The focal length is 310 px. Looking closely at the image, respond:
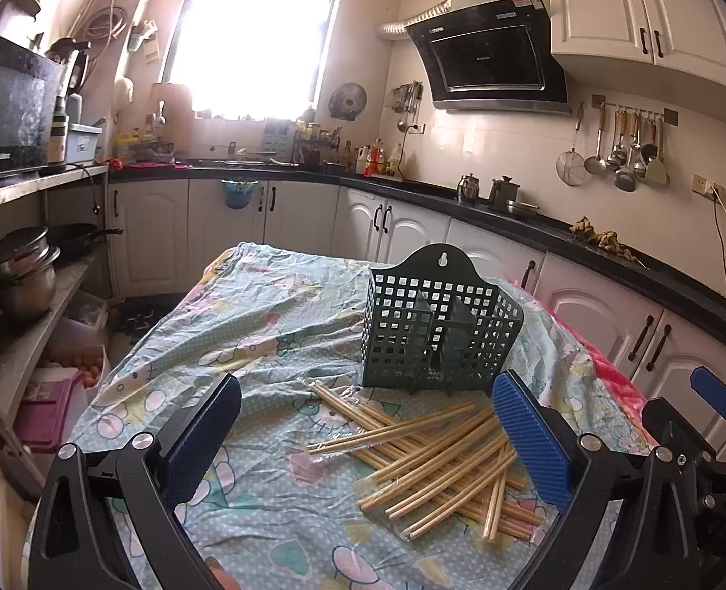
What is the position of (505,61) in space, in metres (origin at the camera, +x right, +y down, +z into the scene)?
(0.682, -1.114, 1.049)

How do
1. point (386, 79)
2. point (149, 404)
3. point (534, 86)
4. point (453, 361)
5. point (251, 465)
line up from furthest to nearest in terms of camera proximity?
point (386, 79)
point (534, 86)
point (453, 361)
point (149, 404)
point (251, 465)

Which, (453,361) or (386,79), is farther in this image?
(386,79)

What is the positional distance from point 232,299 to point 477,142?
1577 millimetres

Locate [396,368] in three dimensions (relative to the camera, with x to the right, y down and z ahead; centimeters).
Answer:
(3.8, 8.2, 33.9)

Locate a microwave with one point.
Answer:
(6, 114)

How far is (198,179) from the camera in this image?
125.0 cm

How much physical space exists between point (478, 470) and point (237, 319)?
353 millimetres

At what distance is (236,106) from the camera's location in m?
1.656

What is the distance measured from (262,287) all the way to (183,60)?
6.381 feet

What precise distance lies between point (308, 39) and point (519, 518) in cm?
259.6

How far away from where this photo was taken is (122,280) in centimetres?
121.1

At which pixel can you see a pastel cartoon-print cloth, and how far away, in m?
[272,326], 0.434 m

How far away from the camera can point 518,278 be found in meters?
0.857

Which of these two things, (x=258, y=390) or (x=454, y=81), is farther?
(x=454, y=81)

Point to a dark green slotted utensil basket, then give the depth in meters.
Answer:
(437, 331), 0.344 meters

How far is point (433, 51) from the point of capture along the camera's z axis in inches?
52.53

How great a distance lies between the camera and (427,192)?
1334mm

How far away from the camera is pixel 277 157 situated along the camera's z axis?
1892mm

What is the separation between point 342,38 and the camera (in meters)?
1.733
